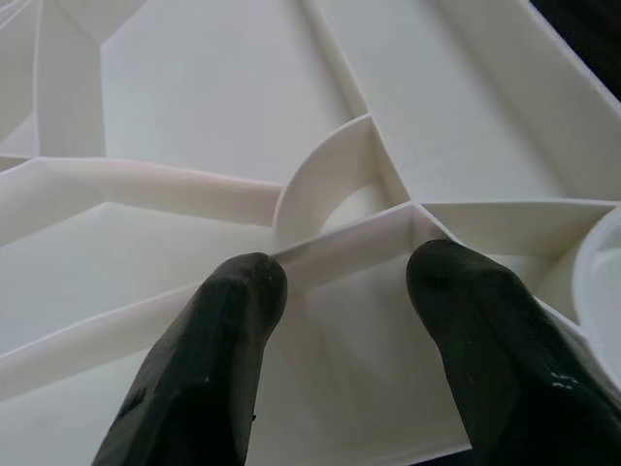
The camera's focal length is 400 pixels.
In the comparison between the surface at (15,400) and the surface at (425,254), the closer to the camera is the surface at (425,254).
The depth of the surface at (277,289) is 9 centimetres.
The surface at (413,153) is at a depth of 13 centimetres.
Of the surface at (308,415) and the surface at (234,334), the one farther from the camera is the surface at (308,415).
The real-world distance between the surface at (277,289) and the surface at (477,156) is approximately 8 centimetres.
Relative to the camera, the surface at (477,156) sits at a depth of 13 centimetres.
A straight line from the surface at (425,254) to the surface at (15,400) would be 14 centimetres long.
